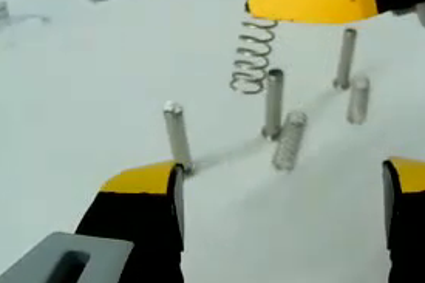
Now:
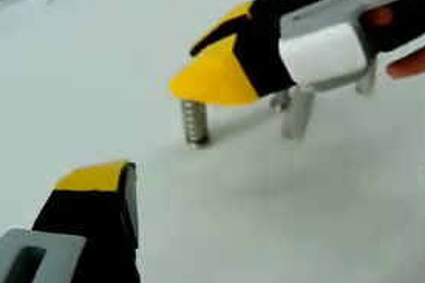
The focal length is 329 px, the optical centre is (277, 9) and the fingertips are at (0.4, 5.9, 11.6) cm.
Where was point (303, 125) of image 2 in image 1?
[293, 154]
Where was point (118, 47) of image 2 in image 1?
[113, 71]
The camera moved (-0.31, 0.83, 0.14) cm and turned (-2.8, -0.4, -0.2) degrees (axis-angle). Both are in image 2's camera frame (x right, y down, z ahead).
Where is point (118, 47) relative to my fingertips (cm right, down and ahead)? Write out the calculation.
In image 1: (113, 71)
Lens distortion: too large to triangulate
Depth by eye ≈ 29.7 cm
Right of the camera ≈ -15.8 cm
Down from the camera ≈ 3.7 cm
From the fingertips = (right, down, depth) - fingertips = (-15.8, 3.7, 29.7) - (0.4, 5.9, 11.6) = (-16.2, -2.2, 18.1) cm
Would the fingertips close on that exact spot? no
